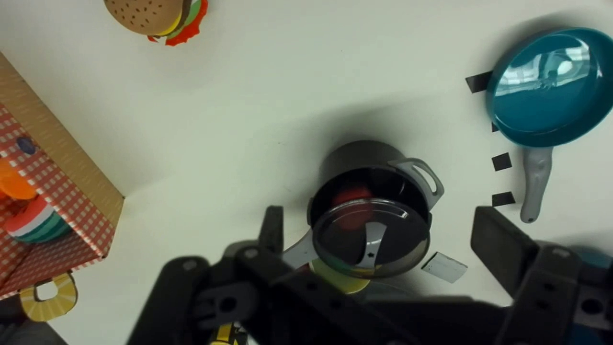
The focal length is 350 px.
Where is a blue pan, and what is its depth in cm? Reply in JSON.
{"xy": [543, 91], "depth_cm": 35.2}
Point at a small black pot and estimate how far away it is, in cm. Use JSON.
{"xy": [361, 155], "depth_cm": 34.1}
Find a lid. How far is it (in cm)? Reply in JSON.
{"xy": [335, 248], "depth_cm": 34.9}
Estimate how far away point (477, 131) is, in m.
0.383
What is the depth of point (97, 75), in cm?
37.2
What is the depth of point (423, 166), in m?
0.314
